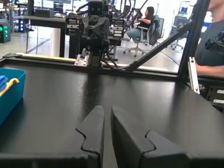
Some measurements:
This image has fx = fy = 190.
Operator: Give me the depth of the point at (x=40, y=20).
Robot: about 1.309m
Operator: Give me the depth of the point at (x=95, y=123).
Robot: about 0.080m
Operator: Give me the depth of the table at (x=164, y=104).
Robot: about 0.564m
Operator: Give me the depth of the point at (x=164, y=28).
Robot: about 4.634m
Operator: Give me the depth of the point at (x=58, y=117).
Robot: about 0.419m
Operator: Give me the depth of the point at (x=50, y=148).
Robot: about 0.327m
